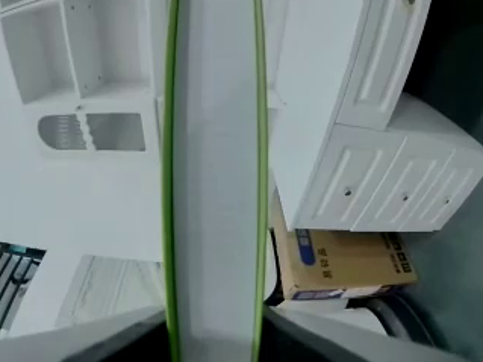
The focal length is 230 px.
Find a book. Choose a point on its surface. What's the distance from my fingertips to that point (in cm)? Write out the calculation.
Where the fingertips would meet: at (202, 301), depth ≈ 10.7 cm
Book: at (214, 140), depth ≈ 8.7 cm
Ahead = object depth - fingertip depth = 8.7 - 10.7 = -2.0 cm
Right of the fingertips ≈ 0.6 cm
Down from the fingertips ≈ -7.4 cm
Distance = sqrt(ahead^2 + right^2 + down^2) = sqrt((-2.0)^2 + 0.6^2 + (-7.4)^2) = 7.7 cm
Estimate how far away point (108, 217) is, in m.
1.708
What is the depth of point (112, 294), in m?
2.924
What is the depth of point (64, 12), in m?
0.599
